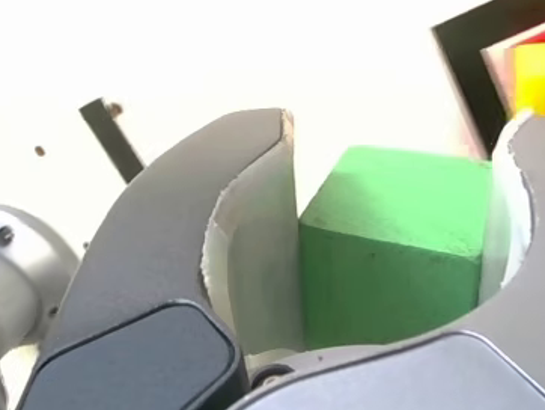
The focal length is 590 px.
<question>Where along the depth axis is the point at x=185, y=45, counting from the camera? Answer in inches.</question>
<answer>11.5</answer>
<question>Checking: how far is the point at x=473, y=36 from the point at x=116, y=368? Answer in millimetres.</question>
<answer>227</answer>
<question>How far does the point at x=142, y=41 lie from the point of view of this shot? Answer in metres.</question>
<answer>0.297</answer>
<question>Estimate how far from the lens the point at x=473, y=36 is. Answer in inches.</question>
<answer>9.8</answer>
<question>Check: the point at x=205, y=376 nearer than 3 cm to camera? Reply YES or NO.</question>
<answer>NO</answer>
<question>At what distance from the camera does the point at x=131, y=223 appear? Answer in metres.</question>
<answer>0.088</answer>
